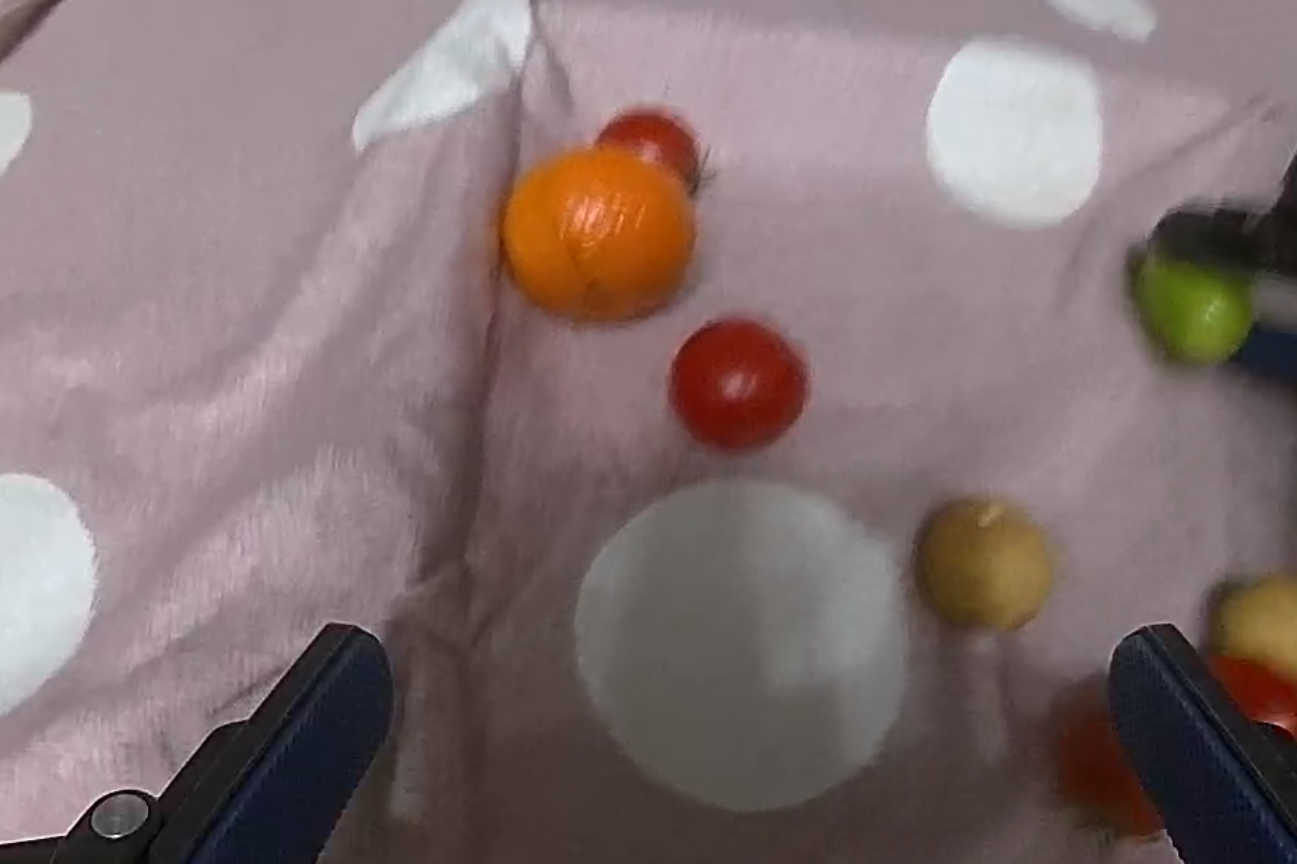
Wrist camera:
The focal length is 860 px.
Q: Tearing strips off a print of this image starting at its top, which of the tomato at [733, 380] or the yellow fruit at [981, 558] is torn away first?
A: the tomato
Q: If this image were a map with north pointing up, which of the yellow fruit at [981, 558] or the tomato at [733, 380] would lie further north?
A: the tomato
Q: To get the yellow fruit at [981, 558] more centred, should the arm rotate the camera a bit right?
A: yes
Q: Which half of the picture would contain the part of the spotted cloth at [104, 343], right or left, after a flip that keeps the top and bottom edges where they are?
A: right
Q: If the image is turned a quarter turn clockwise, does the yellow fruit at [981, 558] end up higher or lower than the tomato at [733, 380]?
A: lower
